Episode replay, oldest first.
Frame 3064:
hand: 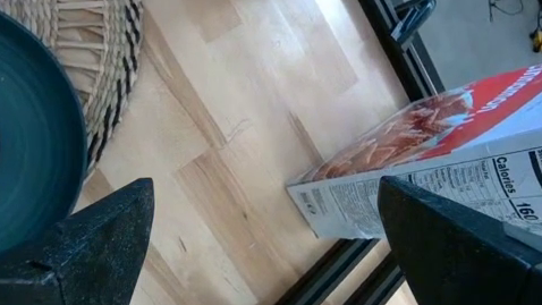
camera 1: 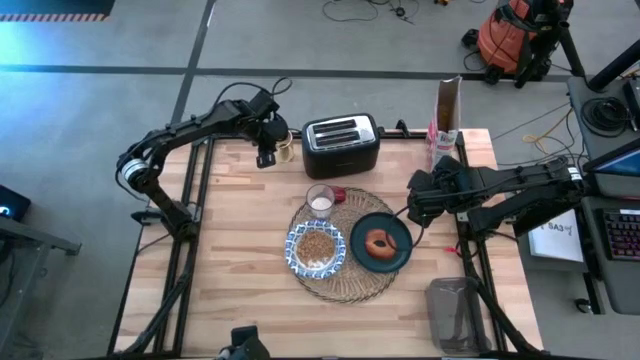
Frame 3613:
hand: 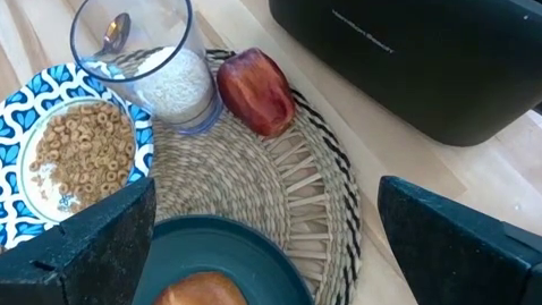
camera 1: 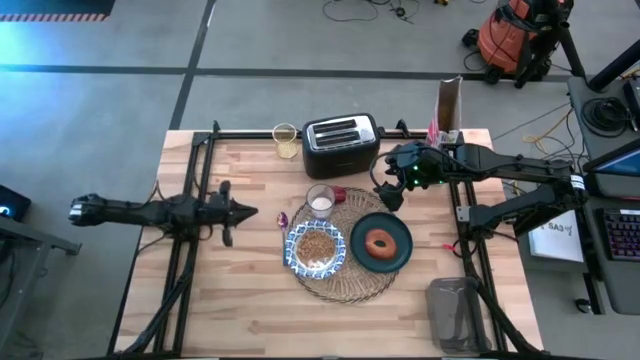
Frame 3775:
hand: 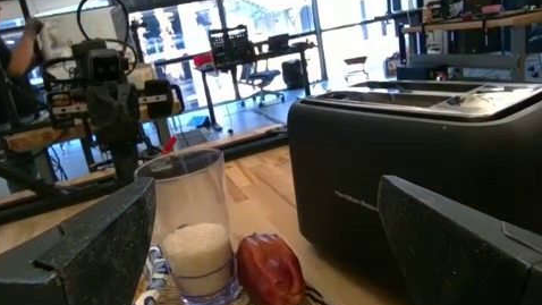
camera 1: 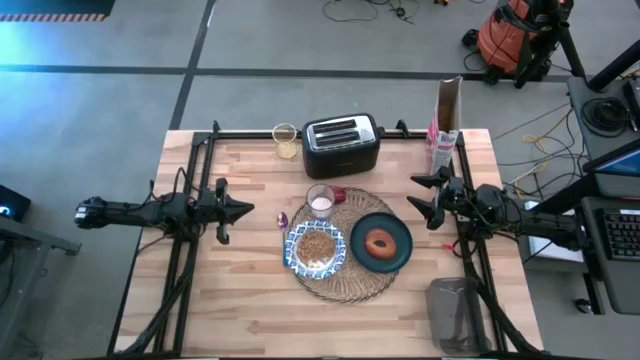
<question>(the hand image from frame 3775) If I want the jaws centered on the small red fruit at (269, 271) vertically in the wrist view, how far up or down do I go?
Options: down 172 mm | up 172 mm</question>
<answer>down 172 mm</answer>
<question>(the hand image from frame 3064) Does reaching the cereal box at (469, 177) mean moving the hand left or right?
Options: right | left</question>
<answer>right</answer>
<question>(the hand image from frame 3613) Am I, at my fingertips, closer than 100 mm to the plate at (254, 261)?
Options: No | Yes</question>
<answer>No</answer>
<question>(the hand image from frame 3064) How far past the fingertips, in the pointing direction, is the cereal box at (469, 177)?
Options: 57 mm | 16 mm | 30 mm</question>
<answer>57 mm</answer>
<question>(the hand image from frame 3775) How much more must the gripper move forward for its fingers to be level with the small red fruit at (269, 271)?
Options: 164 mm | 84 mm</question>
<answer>164 mm</answer>
